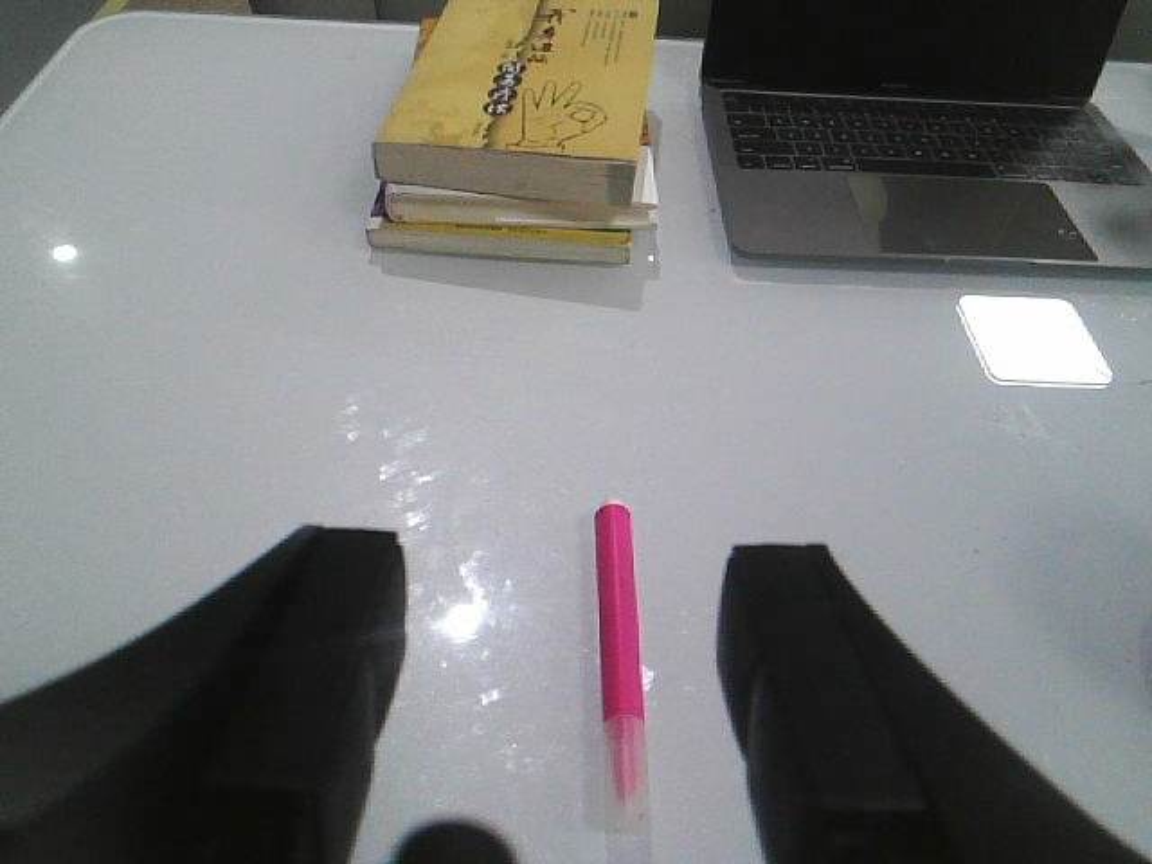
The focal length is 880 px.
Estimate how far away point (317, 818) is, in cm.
7.4
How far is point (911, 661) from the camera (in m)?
0.088
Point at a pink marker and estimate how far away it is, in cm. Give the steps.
Pixel: (621, 688)
Edge pixels: (612, 502), (629, 826)
Size in pixels = √((629 - 612)² + (826 - 502)²) = 324 px
True size ≈ 12.4 cm
Depth = focal length · true size / size in pixels = 880 · 12.4 / 324 = 33.7 cm
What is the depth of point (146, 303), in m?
0.476
